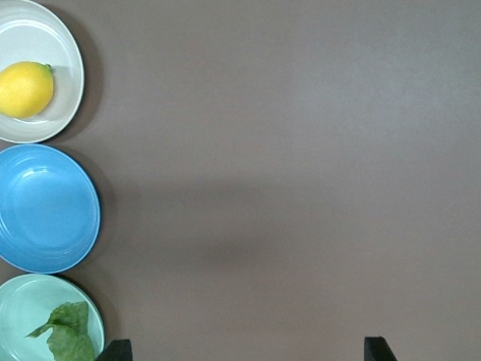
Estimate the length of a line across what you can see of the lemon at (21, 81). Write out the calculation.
Physical size ≈ 7.4 cm
Opposite edges: (21, 62), (21, 118)
Apparent size = 118 − 62 = 56 px
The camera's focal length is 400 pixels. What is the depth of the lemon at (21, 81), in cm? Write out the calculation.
Distance from the camera = focal length × physical size / apparent size = 400 × 7.4 / 56 = 52.9 cm
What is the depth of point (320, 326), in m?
0.594
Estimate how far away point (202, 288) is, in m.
0.601
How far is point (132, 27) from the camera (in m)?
0.547
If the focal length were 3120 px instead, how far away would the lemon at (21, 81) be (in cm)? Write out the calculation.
Distance from the camera = focal length × physical size / apparent size = 3120 × 7.4 / 56 = 412.3 cm
